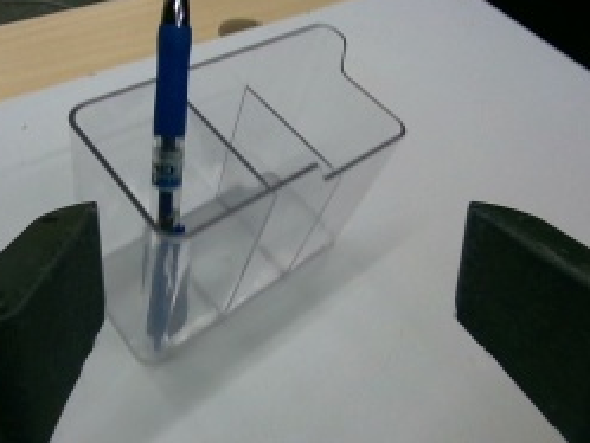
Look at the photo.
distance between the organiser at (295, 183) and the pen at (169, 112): 5 centimeters
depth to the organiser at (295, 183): 17 centimeters
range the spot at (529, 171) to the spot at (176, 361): 28 centimeters
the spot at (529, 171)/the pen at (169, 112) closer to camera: the pen at (169, 112)
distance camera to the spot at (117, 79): 32 centimeters
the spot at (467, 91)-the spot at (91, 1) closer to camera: the spot at (467, 91)
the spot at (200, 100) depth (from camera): 21 centimeters
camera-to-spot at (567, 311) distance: 8 centimeters
